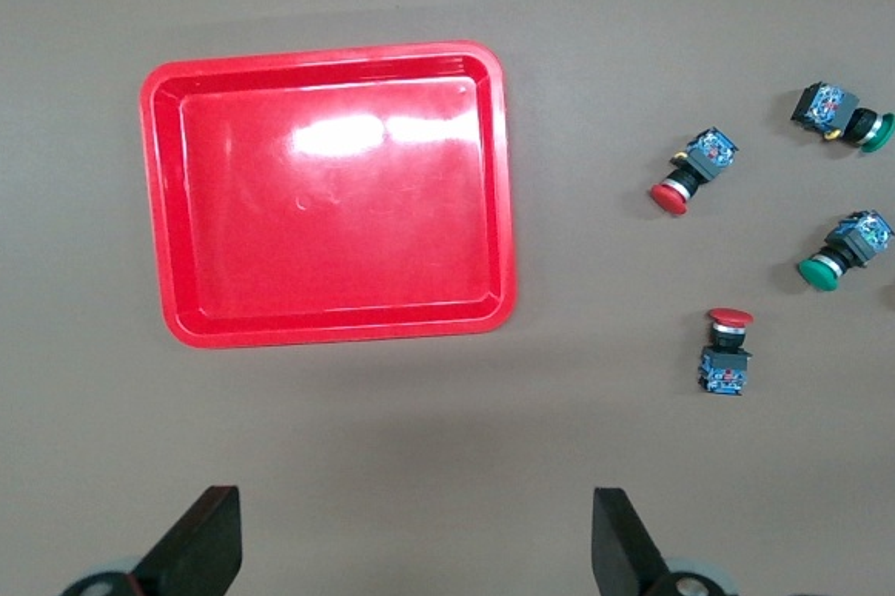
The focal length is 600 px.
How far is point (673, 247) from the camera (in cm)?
57.3
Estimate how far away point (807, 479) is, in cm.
59.4
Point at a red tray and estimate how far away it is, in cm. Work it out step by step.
Pixel: (330, 187)
Endpoints: (151, 207), (509, 183)
Size in the image = sqrt((509 - 151)**2 + (207 - 183)**2) = 359 px
Actual size ~ 33.1 cm
Depth = focal length * actual size / size in the image = 600 * 33.1 / 359 = 55.3 cm
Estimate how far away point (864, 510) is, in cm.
59.6
